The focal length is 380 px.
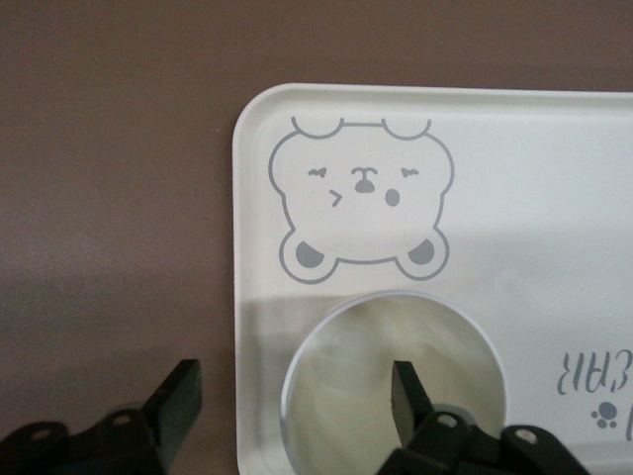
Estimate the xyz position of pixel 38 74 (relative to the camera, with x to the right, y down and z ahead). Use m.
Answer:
(-0.147, -0.087, 0.199)

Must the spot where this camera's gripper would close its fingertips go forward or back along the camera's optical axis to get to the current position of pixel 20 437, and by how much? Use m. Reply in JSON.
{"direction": "back", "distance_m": 0.064}

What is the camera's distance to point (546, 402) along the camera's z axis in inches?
8.53

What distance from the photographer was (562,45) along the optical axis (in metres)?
0.230

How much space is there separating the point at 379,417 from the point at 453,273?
0.087 meters

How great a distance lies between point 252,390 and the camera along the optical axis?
7.80 inches

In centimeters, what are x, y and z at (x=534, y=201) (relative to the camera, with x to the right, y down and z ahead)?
(12.5, -2.3, 22.1)

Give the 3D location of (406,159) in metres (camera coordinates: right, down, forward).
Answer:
(0.049, -0.046, 0.213)

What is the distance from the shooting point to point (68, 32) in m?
0.201

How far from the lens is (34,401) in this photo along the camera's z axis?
7.54 inches

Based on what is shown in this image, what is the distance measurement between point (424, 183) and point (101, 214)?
174mm

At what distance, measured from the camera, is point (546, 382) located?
0.713ft

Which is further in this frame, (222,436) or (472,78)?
(472,78)

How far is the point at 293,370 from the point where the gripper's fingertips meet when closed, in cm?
1.4

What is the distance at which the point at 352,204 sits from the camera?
209 mm

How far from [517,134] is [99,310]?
0.250 m

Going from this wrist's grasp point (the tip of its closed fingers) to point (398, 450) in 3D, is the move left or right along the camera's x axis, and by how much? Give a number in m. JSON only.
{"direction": "right", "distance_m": 0.029}

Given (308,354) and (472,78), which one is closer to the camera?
(308,354)

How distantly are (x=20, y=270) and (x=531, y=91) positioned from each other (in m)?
0.289

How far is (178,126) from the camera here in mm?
205

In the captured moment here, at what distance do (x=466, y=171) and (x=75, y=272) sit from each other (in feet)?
0.713

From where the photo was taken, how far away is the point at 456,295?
21.4cm

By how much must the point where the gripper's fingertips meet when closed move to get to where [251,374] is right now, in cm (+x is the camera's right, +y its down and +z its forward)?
(-2.5, 0.7, 3.4)

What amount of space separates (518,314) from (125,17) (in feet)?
0.893
